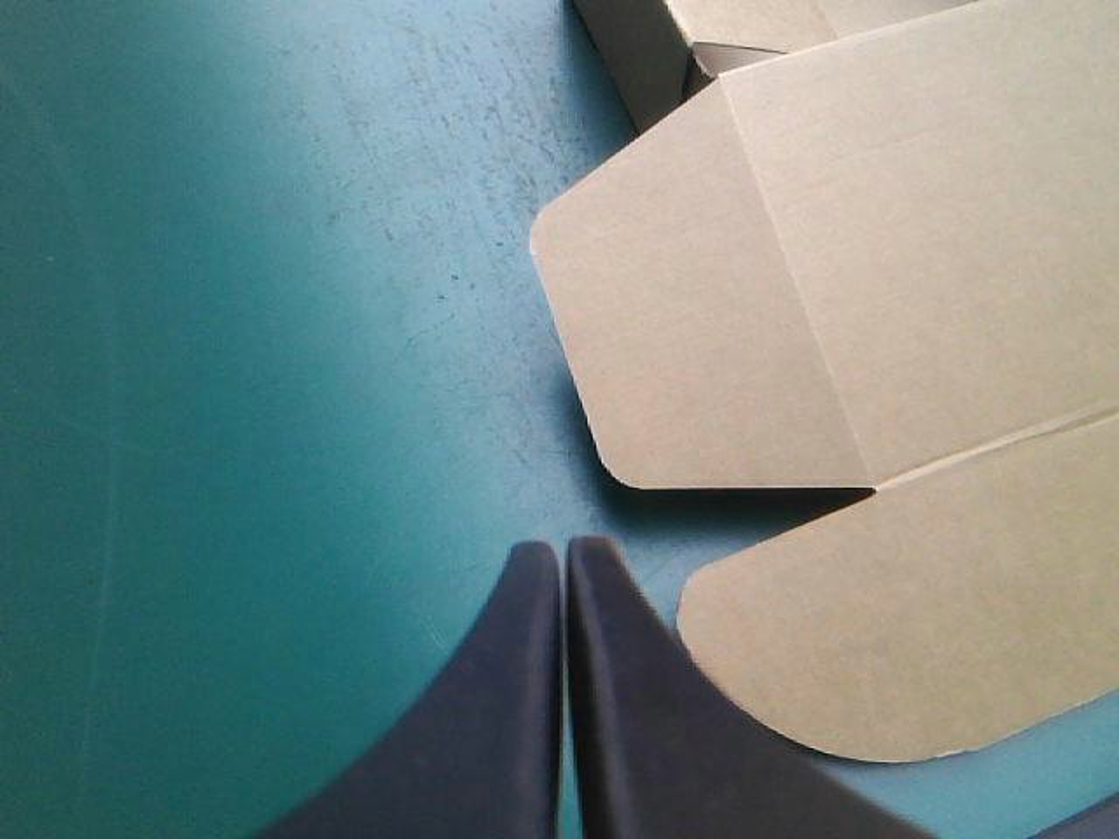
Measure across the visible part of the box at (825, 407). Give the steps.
Real size ≈ 28.3 cm
Edge pixels: (825, 44), (825, 750)
Size in the image = 750 - 44 = 706 px
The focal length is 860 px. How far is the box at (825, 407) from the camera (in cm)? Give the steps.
Distance = focal length · real size / size in the image = 860 · 28.3 / 706 = 34.5 cm
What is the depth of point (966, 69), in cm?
37.4
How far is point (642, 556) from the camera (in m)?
0.37
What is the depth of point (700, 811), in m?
0.06
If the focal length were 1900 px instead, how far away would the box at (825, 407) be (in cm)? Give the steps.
Distance = focal length · real size / size in the image = 1900 · 28.3 / 706 = 76.2 cm
